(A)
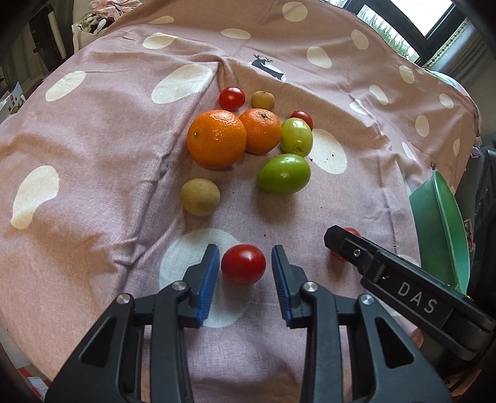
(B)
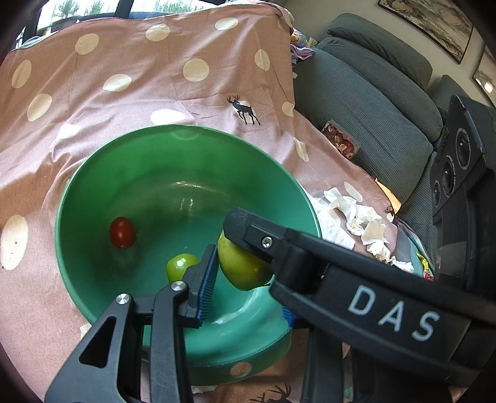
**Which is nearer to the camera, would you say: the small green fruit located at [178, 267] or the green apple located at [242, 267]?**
green apple

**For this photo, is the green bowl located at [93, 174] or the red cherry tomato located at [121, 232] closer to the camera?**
green bowl

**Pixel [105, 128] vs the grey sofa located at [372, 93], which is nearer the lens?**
pixel [105, 128]

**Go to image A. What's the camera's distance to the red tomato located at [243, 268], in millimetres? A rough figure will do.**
102

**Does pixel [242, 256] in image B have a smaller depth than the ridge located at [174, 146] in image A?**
yes

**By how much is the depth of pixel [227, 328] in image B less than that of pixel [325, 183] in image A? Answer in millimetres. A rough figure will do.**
53

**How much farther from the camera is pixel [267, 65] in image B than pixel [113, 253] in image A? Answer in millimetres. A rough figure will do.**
354

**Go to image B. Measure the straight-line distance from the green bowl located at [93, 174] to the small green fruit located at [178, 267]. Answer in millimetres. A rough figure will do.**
103

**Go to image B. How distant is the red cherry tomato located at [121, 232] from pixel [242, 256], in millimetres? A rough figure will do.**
112

